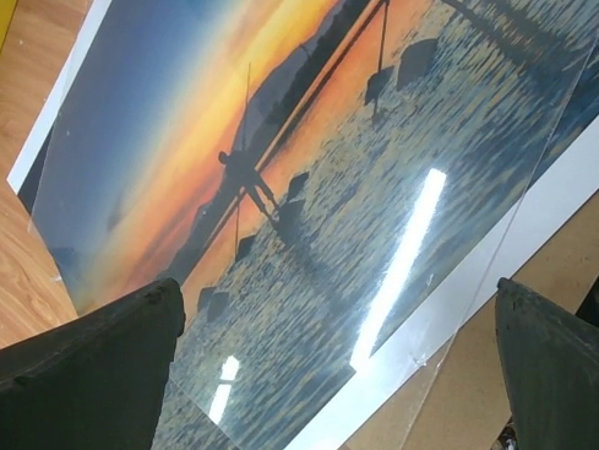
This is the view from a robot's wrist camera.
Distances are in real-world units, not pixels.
Measured point to point, pixel [230, 260] and pixel [370, 92] are 10.3 cm apart.
The estimated distance from pixel [243, 30] to pixel [77, 258] is 18.1 cm.
The camera is separated from pixel [230, 260] by 25.5 cm.
Of pixel [58, 59] and pixel [243, 30], the one farther from the camera is pixel [58, 59].
From where the picture was taken, pixel [77, 258] is about 34.3 cm away.
Pixel [183, 276] has a depth from the camera of 27.7 cm.
